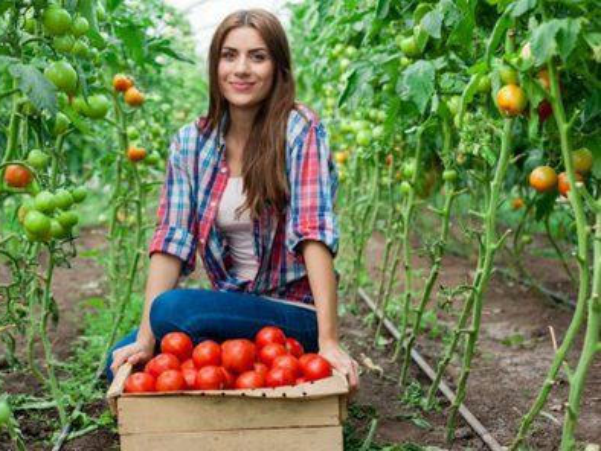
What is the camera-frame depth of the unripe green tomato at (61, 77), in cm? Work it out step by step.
Edge pixels: (47, 65), (75, 92)
Physical size parallel to the image plane ≈ 8.2 cm
Apparent size = sqrt((75 - 47)^2 + (92 - 65)^2) = 39 px
Focal length ≈ 900 px
Distance from the camera = focal length * physical size / apparent size = 900 * 8.2 / 39 = 189.2 cm
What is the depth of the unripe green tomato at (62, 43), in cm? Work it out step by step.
Edge pixels: (52, 43), (75, 43)
Physical size parallel to the image plane ≈ 5.0 cm
Apparent size = 75 - 52 = 23 px
Distance from the camera = focal length * physical size / apparent size = 900 * 5.0 / 23 = 195.7 cm
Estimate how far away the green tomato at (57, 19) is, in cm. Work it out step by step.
Edge pixels: (56, 5), (56, 36)
Physical size parallel to the image plane ≈ 6.5 cm
Apparent size = 36 - 5 = 31 px
Distance from the camera = focal length * physical size / apparent size = 900 * 6.5 / 31 = 188.7 cm
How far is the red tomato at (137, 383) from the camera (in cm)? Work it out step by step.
Edge pixels: (125, 383), (155, 383)
Physical size parallel to the image plane ≈ 7.3 cm
Apparent size = 155 - 125 = 30 px
Distance from the camera = focal length * physical size / apparent size = 900 * 7.3 / 30 = 219.0 cm
